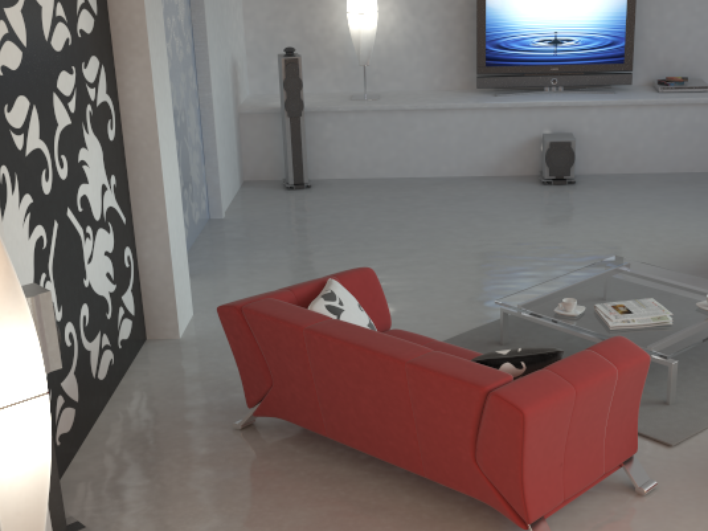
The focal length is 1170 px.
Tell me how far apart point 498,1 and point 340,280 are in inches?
202

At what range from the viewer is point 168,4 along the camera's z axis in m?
8.21

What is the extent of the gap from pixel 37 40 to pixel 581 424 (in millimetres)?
2897

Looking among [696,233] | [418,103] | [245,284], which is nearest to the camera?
[245,284]

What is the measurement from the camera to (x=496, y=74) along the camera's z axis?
10.7 m

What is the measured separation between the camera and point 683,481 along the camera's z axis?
514 centimetres

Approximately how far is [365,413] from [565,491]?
36.0 inches

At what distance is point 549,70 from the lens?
10.4 m

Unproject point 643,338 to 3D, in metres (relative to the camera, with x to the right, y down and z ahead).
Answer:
(1.49, 0.37, 5.97)

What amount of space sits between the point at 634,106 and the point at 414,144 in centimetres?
190

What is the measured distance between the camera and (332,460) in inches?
216

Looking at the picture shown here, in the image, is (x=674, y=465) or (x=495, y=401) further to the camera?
(x=674, y=465)

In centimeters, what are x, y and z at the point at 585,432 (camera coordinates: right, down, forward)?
(95, 68, 475)

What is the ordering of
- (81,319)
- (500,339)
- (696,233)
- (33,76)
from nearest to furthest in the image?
(33,76) < (81,319) < (500,339) < (696,233)

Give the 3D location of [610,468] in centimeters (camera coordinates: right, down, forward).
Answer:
(111, 87, 498)

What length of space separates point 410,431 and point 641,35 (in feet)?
21.7

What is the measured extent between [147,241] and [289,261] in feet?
5.45

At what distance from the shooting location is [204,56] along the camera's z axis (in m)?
9.00

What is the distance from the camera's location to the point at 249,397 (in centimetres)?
566

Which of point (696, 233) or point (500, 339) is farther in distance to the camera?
point (696, 233)

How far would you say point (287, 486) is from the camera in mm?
5253

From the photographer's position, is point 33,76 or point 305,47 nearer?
point 33,76

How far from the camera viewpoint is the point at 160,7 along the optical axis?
6.75m
